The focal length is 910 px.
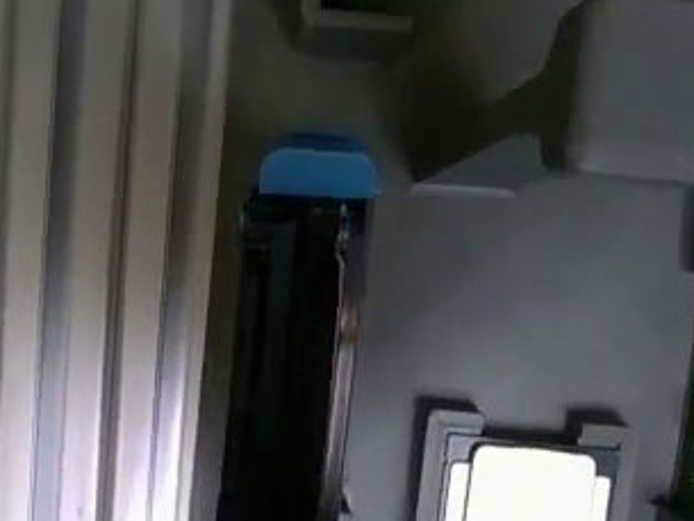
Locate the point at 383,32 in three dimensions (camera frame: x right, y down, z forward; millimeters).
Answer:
(10, -69, 290)

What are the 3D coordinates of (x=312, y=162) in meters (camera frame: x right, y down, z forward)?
(-0.006, -0.016, 0.155)

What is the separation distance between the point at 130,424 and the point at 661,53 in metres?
0.21

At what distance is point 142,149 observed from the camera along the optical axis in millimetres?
310

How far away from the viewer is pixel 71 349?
0.31 metres

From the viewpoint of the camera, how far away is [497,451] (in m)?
0.31

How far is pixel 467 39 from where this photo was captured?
32.3 cm

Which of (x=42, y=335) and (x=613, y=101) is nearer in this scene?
(x=613, y=101)

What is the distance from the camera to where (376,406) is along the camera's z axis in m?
0.33

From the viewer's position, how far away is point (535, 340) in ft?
1.10

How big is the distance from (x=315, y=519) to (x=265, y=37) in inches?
8.03

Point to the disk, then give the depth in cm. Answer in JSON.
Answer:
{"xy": [292, 410], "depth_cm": 15.3}

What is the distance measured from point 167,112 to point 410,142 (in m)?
0.08

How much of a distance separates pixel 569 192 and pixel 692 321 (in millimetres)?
65

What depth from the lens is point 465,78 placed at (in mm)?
324

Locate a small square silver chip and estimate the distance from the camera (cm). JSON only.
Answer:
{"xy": [531, 513], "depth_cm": 31.4}

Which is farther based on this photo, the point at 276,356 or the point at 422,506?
the point at 422,506

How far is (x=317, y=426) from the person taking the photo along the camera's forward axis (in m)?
0.15
